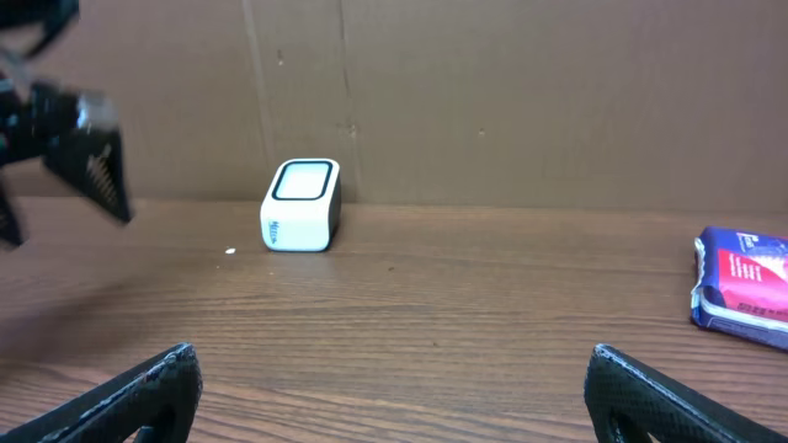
The arm's lateral step to align the jaws with the white barcode scanner located at (302,203) is 11.6 centimetres to the left.
The forward distance from the fingertips along the gripper's pointing direction to the white barcode scanner located at (302,203) is 40.2 centimetres.
